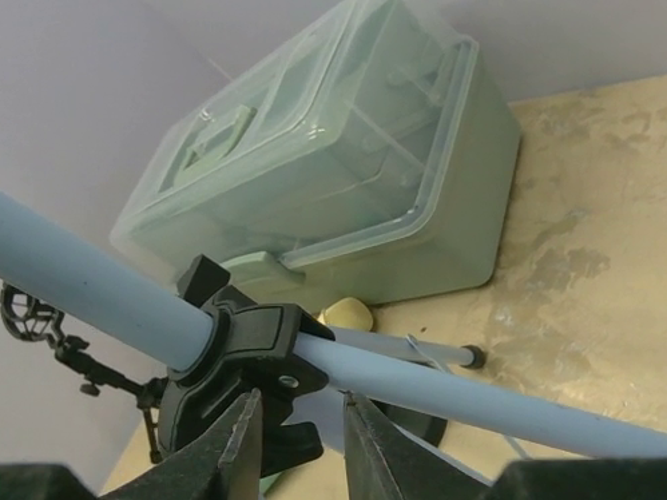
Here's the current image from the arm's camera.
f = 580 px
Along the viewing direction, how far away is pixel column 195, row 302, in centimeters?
37.2 centimeters

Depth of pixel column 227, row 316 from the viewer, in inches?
6.7 inches

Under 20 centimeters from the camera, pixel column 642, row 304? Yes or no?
no

